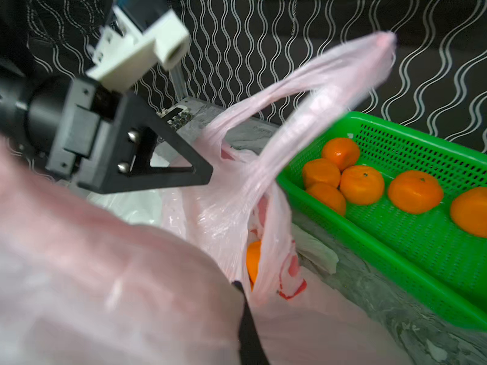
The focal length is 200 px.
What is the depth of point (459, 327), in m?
0.276
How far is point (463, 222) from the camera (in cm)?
34.2
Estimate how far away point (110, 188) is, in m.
0.133
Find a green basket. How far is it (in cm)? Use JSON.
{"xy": [466, 274], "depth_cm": 31.8}
